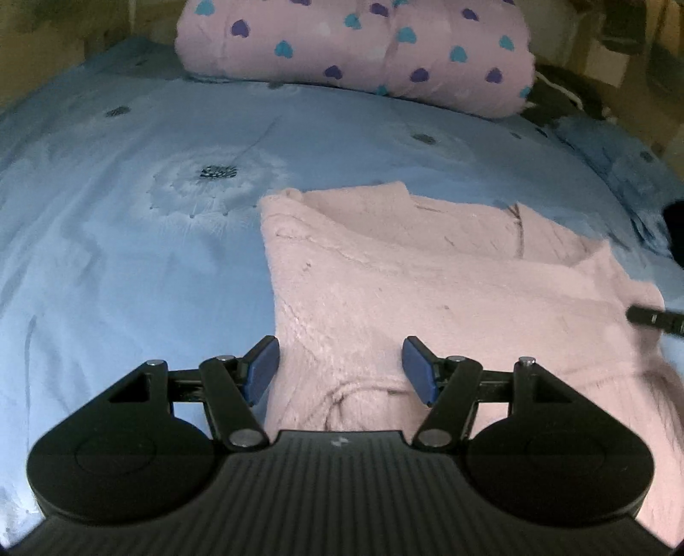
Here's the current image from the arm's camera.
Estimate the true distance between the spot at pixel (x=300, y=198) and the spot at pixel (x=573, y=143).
~89.9 centimetres
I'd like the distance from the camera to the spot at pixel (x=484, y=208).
~34.6 centimetres
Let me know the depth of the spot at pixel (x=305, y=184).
~33.7 centimetres
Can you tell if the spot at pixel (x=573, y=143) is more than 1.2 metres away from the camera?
no
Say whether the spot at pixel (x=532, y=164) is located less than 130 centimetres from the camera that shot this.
yes
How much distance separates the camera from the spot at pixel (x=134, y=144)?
~36.4 centimetres
